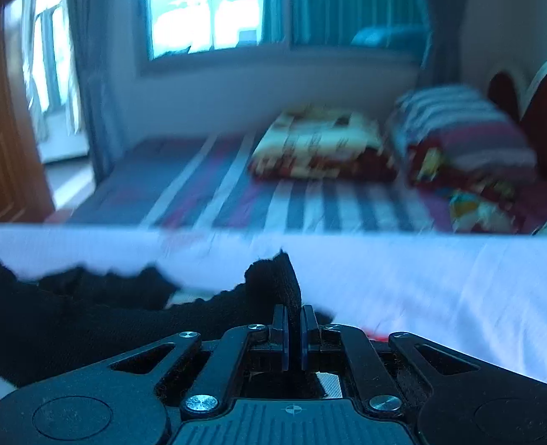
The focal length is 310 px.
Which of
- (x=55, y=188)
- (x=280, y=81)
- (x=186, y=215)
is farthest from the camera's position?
(x=55, y=188)

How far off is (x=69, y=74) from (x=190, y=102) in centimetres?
270.0

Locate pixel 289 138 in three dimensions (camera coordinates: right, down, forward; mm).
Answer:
(55, -299, 1085)

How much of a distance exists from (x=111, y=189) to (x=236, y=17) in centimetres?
114.7

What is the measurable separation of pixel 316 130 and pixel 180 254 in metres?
0.976

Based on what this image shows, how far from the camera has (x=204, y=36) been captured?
5.046ft

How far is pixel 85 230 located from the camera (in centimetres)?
31.9

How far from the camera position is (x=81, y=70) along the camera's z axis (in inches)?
52.58

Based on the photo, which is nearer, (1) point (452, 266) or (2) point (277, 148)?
(1) point (452, 266)

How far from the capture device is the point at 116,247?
28.4 cm

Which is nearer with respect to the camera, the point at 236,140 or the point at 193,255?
the point at 193,255

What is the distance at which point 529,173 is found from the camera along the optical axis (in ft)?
2.772

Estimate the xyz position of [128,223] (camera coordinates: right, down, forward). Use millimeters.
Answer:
(-454, 0, 905)

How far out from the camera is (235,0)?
4.674ft

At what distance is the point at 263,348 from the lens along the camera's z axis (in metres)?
0.089

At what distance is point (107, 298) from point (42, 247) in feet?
0.514

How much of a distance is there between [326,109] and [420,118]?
476mm

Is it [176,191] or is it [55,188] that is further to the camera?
[55,188]

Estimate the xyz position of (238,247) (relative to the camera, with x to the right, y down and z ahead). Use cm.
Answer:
(-3.1, 2.2, 27.7)

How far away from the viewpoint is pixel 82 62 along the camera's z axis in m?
1.308

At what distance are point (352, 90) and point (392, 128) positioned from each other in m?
0.328

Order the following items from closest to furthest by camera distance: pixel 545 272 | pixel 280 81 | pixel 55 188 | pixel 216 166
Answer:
pixel 545 272 < pixel 216 166 < pixel 280 81 < pixel 55 188

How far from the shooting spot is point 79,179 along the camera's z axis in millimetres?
2624
